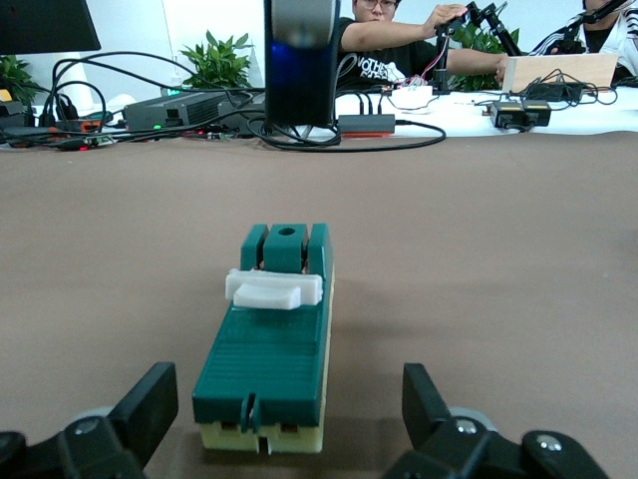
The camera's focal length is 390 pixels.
Relative to the camera, pixel (236, 345) sits at a depth of 15.0cm.
In this photo, of pixel (613, 67) and pixel (488, 230), the more distant one is pixel (613, 67).
Looking at pixel (277, 96) and pixel (453, 251), what sits nearer the lens is pixel (277, 96).
Pixel (34, 215) appears at a camera distance of 37.1cm.
A string stretched from pixel (277, 96) to pixel (236, 345) would measure 11.5cm.
The vector from pixel (434, 194) to pixel (488, 230) has a length of 8.4cm.
